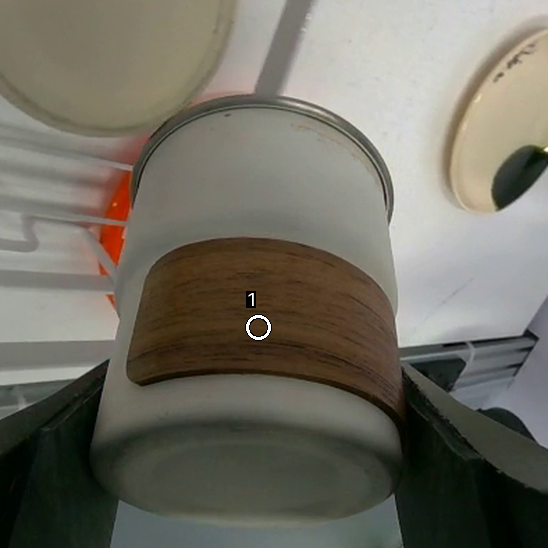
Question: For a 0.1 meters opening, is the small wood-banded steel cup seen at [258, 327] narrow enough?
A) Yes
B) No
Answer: A) Yes

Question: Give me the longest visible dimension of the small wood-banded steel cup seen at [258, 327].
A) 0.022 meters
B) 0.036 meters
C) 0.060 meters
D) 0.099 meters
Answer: D) 0.099 meters

